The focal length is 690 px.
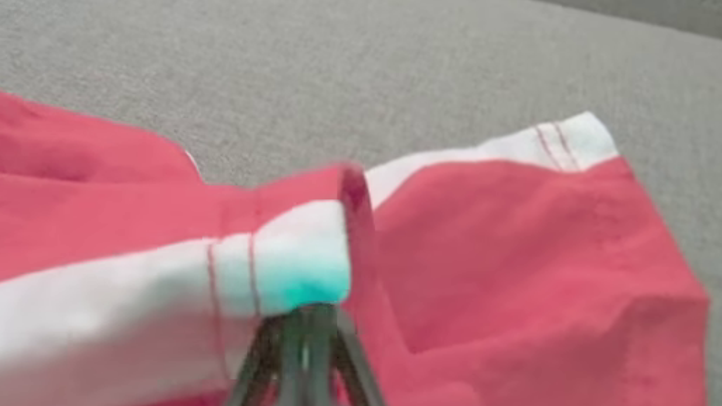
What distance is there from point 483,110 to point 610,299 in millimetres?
101

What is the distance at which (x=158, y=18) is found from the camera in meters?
0.267

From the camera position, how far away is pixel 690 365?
143 millimetres

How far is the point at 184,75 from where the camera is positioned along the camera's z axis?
0.774 feet

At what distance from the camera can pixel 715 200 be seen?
0.696 feet

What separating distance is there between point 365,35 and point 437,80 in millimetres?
40

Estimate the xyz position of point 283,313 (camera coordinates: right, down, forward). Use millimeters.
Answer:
(-11, 16, 97)

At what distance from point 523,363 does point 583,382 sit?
1.3cm

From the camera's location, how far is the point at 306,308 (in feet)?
0.319

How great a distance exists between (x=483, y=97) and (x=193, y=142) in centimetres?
10.0

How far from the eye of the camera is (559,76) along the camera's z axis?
262mm

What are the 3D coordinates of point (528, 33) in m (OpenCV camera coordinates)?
(0.066, -0.067, 0.291)

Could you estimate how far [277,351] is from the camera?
0.296 ft

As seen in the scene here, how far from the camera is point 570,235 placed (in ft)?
0.544

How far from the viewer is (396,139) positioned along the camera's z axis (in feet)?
0.713

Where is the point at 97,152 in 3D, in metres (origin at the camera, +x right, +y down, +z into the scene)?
(-0.061, -0.012, 0.156)

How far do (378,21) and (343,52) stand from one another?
0.035 m
